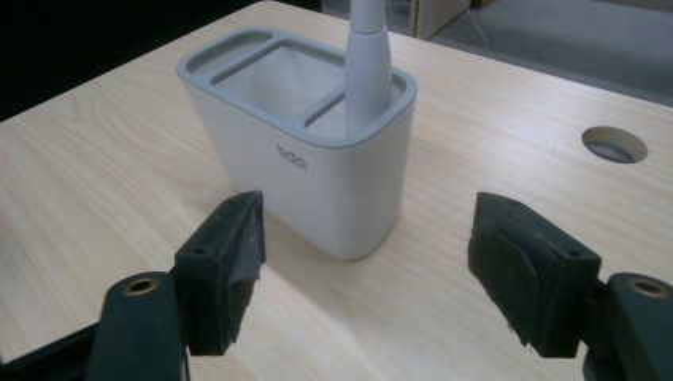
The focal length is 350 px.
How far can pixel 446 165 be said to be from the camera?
300mm

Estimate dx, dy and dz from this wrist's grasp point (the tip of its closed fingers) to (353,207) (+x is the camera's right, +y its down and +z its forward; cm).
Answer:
(0.1, 0.3, 8.2)

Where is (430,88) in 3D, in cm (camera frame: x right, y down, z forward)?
(10.4, -11.2, 37.8)

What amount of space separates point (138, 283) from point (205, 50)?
8.26 inches

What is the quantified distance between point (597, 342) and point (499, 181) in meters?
0.238

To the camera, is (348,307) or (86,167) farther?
(86,167)

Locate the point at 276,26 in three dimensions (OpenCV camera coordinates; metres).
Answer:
(-0.087, -0.243, 0.510)

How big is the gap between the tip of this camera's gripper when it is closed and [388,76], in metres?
0.083

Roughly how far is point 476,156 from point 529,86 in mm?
131

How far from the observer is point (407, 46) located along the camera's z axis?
44.2cm

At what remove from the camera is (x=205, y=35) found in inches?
19.94

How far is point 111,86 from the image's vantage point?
0.429m

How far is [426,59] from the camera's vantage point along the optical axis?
16.45 inches

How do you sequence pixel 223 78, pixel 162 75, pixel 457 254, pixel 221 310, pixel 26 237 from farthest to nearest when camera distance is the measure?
pixel 162 75
pixel 26 237
pixel 457 254
pixel 223 78
pixel 221 310

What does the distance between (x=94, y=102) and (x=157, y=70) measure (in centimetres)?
8.5

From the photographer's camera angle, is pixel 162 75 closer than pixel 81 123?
No

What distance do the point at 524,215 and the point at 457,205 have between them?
19.6 centimetres

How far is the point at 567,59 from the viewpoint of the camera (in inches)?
61.93

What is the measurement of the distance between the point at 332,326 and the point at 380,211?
78 millimetres

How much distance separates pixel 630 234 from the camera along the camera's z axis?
0.801 feet

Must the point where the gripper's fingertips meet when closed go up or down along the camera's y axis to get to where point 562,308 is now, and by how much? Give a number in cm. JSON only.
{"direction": "down", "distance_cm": 1.7}

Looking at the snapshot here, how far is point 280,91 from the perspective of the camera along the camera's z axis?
0.267 m

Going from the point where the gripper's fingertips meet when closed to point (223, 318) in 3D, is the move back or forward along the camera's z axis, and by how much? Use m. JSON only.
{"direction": "back", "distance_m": 0.043}

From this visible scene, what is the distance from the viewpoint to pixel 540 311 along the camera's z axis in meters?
0.071

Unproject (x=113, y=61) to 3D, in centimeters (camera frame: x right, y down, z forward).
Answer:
(-47.4, -27.5, 72.9)

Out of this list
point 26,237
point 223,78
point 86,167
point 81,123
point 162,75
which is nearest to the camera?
point 223,78

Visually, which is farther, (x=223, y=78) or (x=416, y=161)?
(x=416, y=161)
